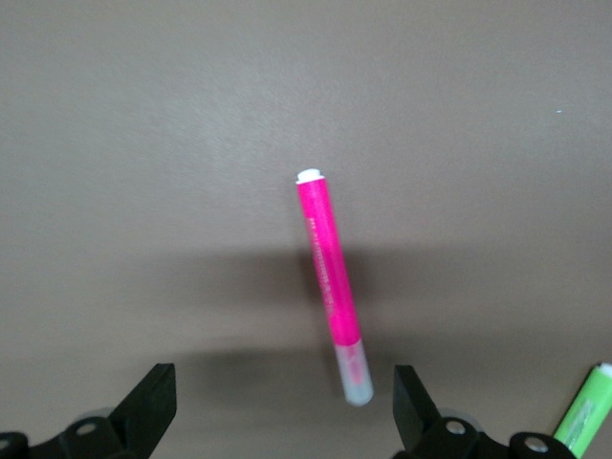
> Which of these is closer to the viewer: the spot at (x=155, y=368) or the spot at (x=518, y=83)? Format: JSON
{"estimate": "spot at (x=155, y=368)"}
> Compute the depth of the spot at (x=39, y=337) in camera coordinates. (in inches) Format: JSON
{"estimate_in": 7.9}
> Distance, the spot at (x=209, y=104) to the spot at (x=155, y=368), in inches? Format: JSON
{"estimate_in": 5.2}
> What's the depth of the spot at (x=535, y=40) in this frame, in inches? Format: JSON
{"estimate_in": 8.0}
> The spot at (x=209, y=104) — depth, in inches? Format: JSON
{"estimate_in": 7.7}
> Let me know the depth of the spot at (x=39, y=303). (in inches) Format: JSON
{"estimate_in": 7.8}
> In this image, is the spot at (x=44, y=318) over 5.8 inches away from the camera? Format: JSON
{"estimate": true}
